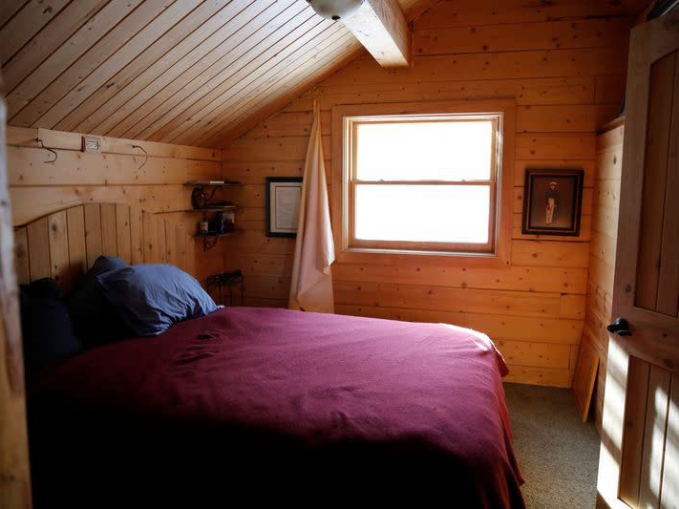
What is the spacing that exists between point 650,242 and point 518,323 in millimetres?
1860

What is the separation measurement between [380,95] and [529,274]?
1.61 meters

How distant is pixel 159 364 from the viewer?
2079 mm

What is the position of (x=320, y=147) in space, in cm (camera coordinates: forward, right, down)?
(370, -14, -78)

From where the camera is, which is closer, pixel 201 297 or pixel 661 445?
pixel 661 445

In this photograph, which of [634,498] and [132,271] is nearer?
[634,498]

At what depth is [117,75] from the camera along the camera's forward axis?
7.57 feet

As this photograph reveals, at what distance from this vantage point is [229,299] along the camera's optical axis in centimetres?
406

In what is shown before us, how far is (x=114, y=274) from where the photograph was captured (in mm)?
2432

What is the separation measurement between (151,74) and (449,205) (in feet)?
7.08

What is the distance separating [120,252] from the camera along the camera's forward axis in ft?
9.35

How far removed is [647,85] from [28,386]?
2.44 metres

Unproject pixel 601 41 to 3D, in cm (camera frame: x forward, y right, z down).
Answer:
(321, 164, -133)

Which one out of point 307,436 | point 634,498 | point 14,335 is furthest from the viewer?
point 634,498

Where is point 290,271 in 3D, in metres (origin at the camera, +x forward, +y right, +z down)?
(3.95, -0.38, 0.13)

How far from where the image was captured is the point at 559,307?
136 inches

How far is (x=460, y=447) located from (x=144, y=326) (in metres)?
1.57

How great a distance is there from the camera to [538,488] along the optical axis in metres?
2.35

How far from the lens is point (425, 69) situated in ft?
11.5

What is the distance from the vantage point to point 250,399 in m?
1.79

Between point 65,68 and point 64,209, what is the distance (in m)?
0.73

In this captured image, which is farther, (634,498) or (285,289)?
(285,289)

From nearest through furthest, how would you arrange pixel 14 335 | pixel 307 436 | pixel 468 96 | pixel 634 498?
pixel 14 335 → pixel 307 436 → pixel 634 498 → pixel 468 96
